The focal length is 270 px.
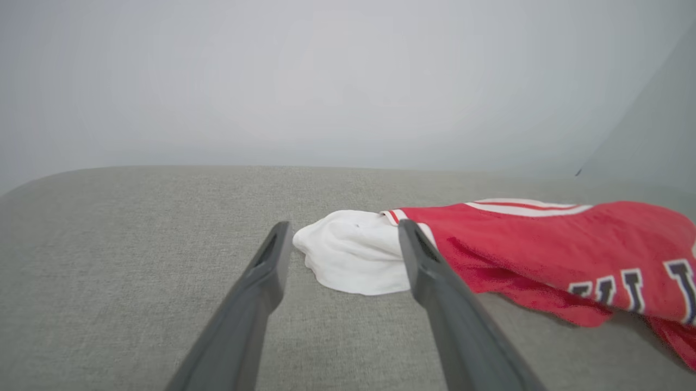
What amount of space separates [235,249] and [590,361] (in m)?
0.292

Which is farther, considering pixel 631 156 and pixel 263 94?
pixel 631 156

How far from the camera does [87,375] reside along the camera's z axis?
0.160m

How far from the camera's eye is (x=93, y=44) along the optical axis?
335 millimetres

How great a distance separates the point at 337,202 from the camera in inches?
11.93

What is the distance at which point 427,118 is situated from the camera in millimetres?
453

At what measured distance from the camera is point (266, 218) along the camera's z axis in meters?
0.278

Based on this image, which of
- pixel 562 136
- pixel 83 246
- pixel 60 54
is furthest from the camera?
pixel 562 136

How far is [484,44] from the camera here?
388mm

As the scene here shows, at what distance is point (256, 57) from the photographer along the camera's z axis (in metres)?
0.368

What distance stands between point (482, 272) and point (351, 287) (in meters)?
0.105

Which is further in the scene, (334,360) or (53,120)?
(53,120)

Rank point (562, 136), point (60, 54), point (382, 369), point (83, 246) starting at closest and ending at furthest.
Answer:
point (382, 369), point (83, 246), point (60, 54), point (562, 136)

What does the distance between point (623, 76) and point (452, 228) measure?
0.517 metres

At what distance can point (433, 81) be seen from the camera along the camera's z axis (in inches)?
16.32

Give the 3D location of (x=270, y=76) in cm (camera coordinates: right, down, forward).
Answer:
(-10.8, -16.0, 38.6)

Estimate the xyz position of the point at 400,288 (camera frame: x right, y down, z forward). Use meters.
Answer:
(0.044, 0.081, 0.215)

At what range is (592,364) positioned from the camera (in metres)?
0.180

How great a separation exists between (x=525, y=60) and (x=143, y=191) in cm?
56.4

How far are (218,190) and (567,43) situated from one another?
548 millimetres

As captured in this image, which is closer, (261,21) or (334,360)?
(334,360)

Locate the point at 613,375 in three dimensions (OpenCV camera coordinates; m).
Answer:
(0.189, 0.133, 0.175)

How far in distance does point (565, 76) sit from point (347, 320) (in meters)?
0.517
